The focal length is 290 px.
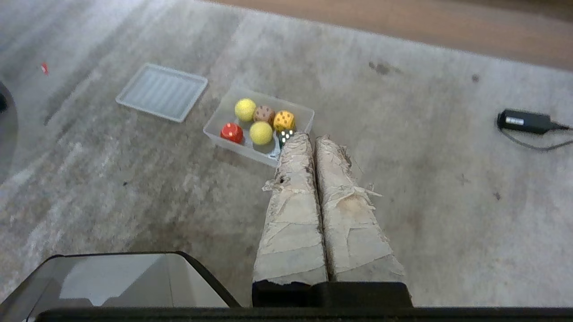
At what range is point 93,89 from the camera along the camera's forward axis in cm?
100.9

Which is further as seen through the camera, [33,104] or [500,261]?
[33,104]

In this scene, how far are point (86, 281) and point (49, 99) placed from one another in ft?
2.803

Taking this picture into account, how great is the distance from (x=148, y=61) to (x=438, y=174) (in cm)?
103.3

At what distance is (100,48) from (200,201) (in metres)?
0.804

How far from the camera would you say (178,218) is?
76.3 cm

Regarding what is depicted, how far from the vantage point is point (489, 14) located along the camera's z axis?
100.6cm

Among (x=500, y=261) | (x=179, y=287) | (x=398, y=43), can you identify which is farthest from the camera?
(x=398, y=43)

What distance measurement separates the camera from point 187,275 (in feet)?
1.498

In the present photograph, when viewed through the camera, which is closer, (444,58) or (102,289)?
(102,289)

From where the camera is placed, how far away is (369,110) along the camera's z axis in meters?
0.862

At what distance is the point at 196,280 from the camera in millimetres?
454

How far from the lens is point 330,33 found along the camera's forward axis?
1028 millimetres

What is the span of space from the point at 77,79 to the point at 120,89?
0.196 metres

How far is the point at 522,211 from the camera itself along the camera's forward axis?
69.9cm

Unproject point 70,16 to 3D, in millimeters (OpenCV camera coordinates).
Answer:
(-929, -631, 1225)

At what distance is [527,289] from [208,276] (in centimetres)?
68.8

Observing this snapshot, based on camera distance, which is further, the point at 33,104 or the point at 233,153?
the point at 33,104

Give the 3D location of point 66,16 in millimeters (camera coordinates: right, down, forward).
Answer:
(-946, -632, 1227)

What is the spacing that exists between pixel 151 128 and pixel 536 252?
3.553 ft

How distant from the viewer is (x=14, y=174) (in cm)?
87.5

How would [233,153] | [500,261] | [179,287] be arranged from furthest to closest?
1. [233,153]
2. [500,261]
3. [179,287]

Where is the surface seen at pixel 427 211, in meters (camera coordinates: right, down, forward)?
(0.351, 0.122, 0.712)
